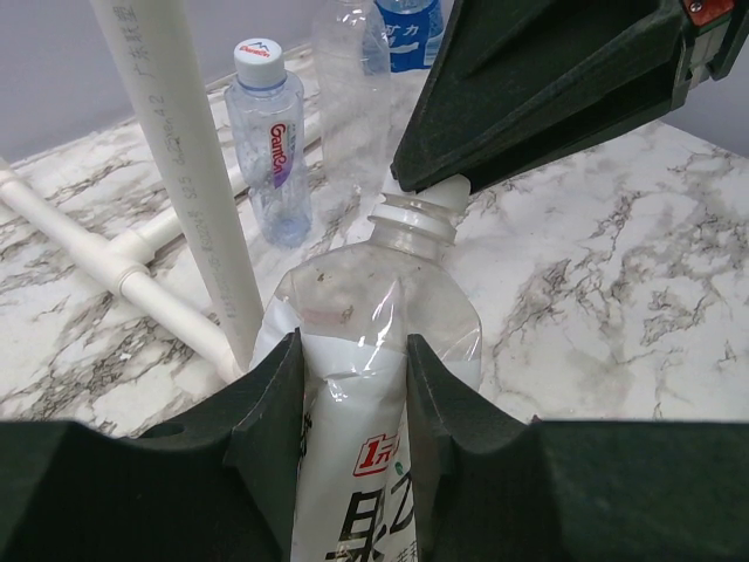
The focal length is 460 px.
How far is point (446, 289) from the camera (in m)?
0.152
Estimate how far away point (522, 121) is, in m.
0.123
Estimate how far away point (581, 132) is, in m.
0.151
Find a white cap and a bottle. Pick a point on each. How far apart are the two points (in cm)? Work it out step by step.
White cap: pixel (259, 57), depth ~ 29.3 cm
Bottle: pixel (263, 98), depth ~ 30.6 cm
Offset across the image ~ 2.1 cm
Depth offset = 30.6 - 29.3 = 1.3 cm
Distance = sqrt(offset across the image**2 + depth offset**2) = sqrt(2.1**2 + 1.3**2) = 2.5 cm
